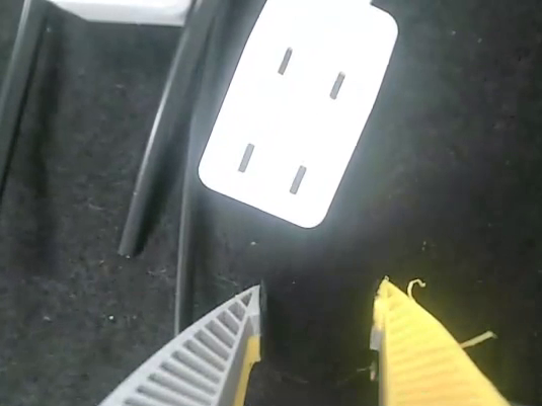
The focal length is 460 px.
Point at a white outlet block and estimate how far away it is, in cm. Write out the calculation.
Position in the image: (293, 112)
Edge pixels: (235, 72), (364, 126)
Apparent span = √((364 − 235)² + (126 − 72)²) = 140 px
Real span ≈ 2.9 cm
Distance from the camera = focal length × real span ÷ apparent span = 460 × 2.9 ÷ 140 = 9.5 cm
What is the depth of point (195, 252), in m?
0.124
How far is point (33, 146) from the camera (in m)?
0.119
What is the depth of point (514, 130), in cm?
12.3
